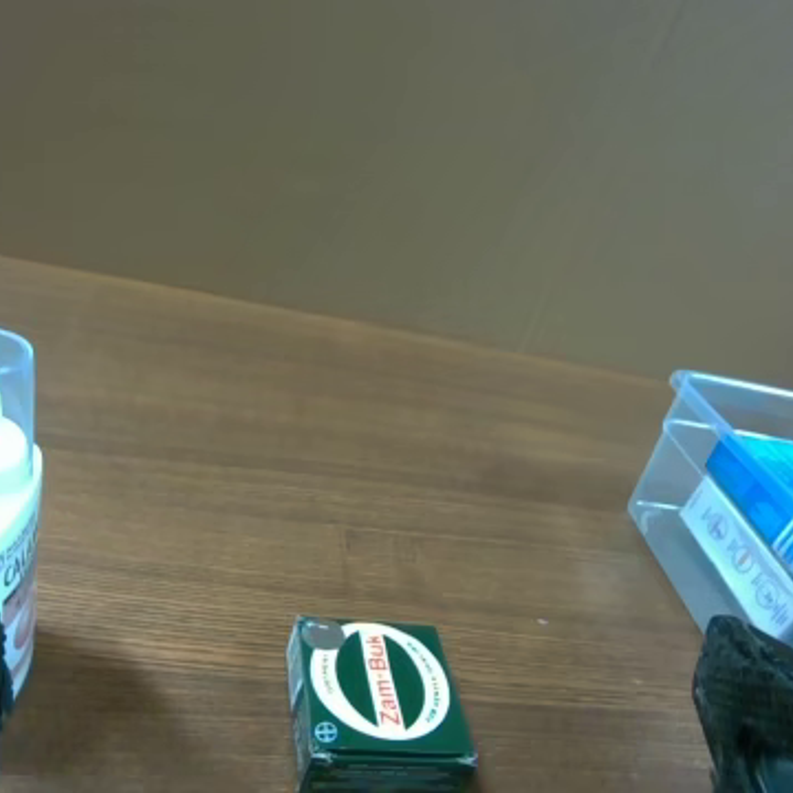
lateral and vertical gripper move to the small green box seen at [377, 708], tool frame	right 8 millimeters, down 144 millimeters
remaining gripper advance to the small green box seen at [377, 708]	113 millimeters
